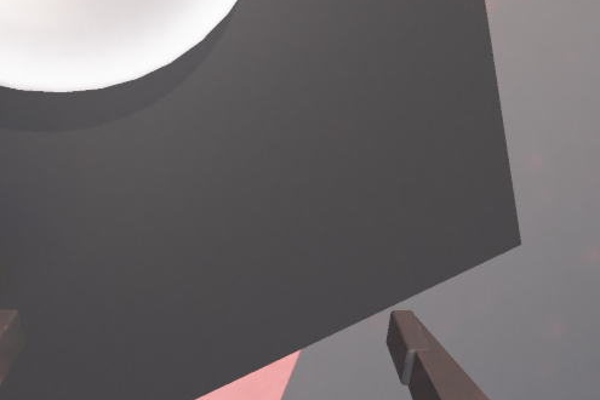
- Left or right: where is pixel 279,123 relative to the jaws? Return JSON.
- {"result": "right"}
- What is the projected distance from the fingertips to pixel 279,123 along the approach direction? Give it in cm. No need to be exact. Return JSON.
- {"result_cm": 13}
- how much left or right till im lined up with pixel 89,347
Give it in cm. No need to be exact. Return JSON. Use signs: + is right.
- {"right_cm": -8}
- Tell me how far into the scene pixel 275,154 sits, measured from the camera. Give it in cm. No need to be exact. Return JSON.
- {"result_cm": 25}
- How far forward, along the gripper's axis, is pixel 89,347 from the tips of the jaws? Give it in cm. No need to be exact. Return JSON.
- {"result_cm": 12}
